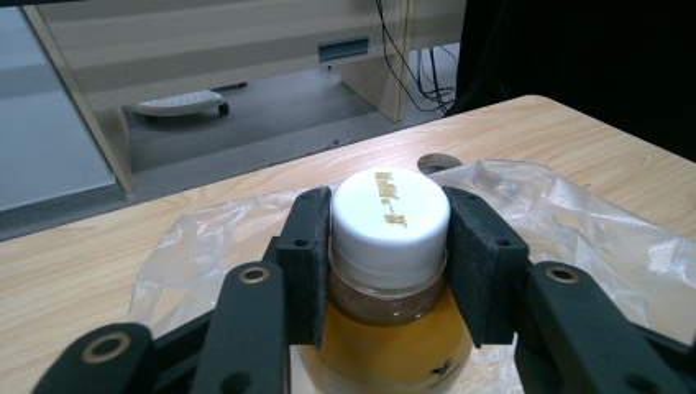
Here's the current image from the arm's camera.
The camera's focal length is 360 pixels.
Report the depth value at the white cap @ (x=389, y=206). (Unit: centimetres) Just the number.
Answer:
7.4
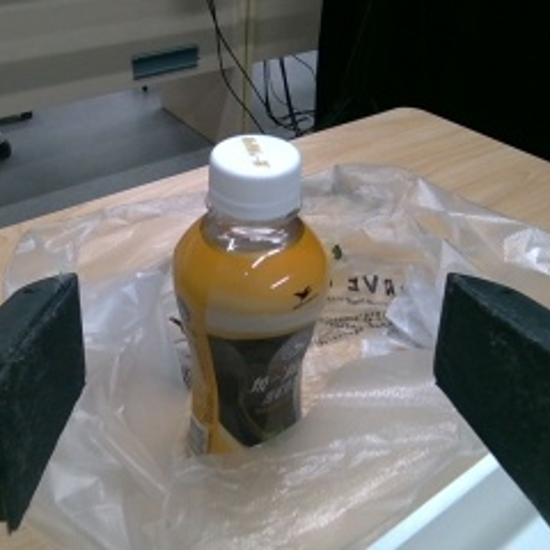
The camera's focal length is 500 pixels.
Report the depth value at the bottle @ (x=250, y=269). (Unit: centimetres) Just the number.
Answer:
16.5
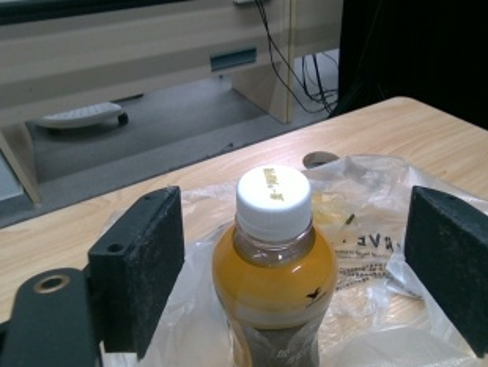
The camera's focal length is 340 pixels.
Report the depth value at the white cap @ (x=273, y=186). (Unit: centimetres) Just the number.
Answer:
13.5
